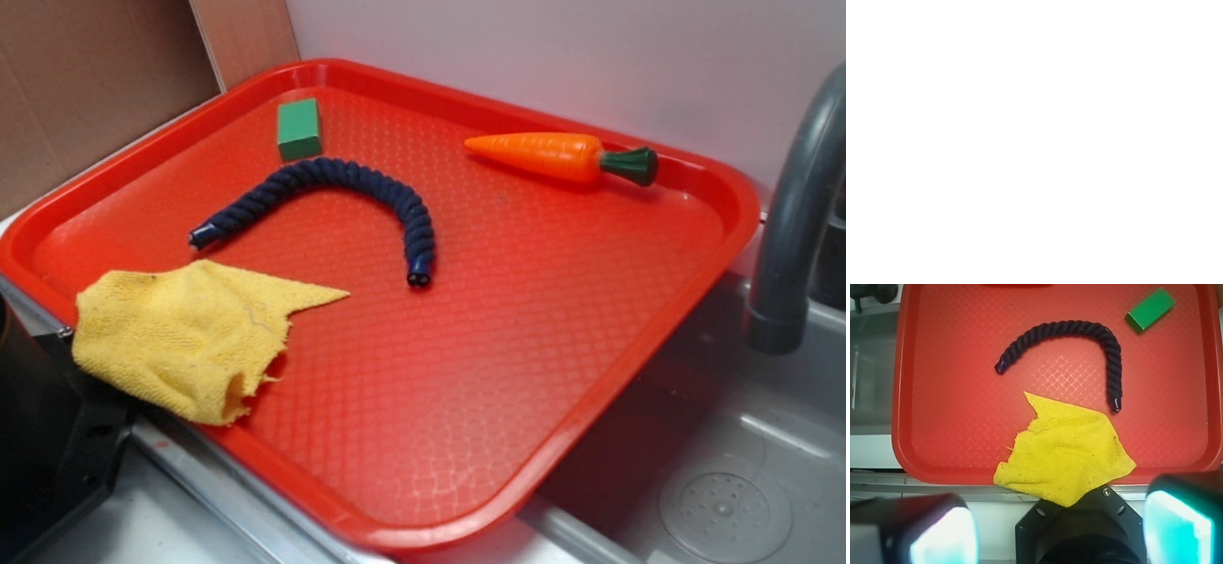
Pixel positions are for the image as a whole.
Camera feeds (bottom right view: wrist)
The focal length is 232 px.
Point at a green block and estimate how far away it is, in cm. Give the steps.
Location: (1150, 310)
Opposite edges: (1142, 301), (1157, 319)
Apparent span = sqrt((1157 - 1142)**2 + (319 - 301)**2) = 23 px
Physical span ~ 2.9 cm
Distance = focal length * physical span / apparent span = 232 * 2.9 / 23 = 29.3 cm
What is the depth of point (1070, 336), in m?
0.280
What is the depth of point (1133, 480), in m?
0.267
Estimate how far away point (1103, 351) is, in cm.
28.0
